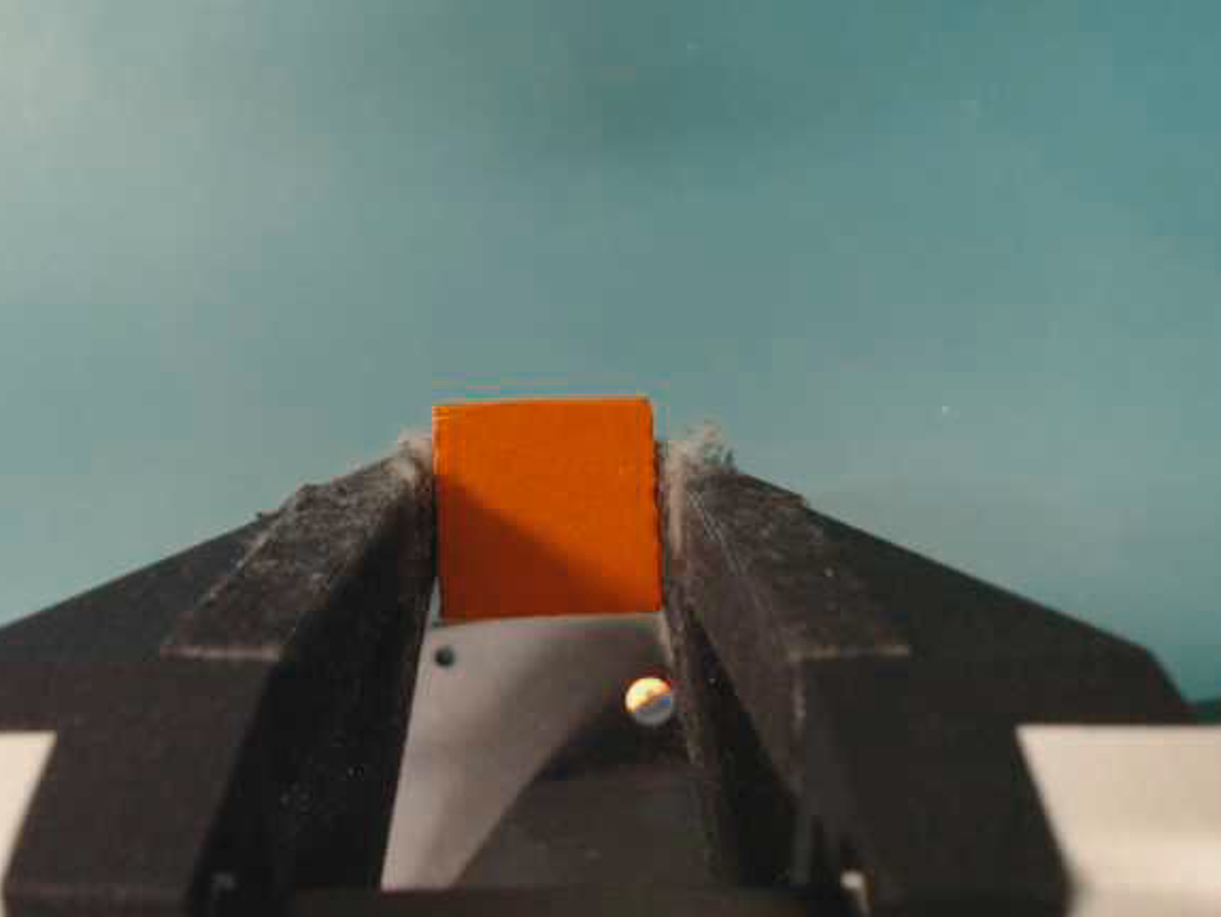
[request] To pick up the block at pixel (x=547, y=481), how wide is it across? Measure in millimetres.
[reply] roughly 25mm
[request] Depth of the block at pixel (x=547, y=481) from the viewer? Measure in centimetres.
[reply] The camera is 15.6cm from the block at pixel (x=547, y=481).
